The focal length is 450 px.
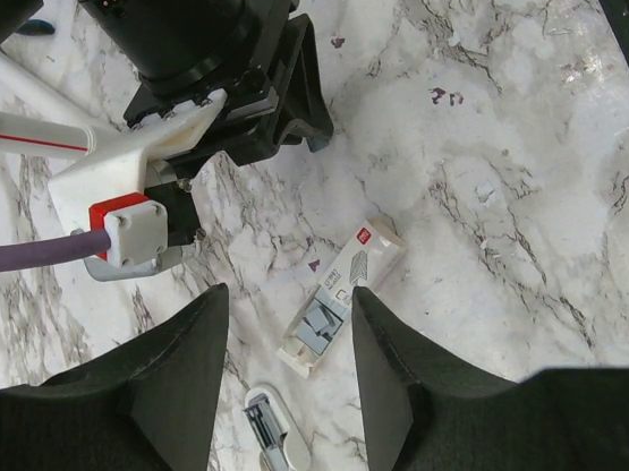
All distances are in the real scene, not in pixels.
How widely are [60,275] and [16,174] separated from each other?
121 mm

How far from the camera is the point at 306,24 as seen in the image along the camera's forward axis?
0.234 m

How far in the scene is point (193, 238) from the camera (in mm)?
166

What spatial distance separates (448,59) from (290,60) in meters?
0.112

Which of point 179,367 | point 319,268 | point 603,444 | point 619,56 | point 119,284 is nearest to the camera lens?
point 603,444

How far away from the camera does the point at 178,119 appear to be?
173 millimetres

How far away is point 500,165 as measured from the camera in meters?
0.261

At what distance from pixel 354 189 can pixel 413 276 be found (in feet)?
0.227

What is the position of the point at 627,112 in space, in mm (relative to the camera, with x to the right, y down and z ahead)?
(165, -65, 234)

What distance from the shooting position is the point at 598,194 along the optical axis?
0.788ft

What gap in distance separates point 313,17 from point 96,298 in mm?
303

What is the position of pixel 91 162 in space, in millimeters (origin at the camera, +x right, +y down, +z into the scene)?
(-82, -27, 161)

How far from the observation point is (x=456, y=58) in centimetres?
27.0

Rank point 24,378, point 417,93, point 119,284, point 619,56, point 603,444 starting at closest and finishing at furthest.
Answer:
1. point 603,444
2. point 619,56
3. point 417,93
4. point 119,284
5. point 24,378

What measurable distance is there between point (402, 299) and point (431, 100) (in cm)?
12.6

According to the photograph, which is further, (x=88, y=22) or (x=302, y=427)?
(x=88, y=22)

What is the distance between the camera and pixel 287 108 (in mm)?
216

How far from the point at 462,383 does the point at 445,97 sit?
0.776ft

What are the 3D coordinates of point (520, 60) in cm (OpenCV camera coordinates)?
(11.8, -10.1, 25.6)

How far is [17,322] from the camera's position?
1.488 feet

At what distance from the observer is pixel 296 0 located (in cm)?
22.4

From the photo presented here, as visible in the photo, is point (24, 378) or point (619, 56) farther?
point (24, 378)
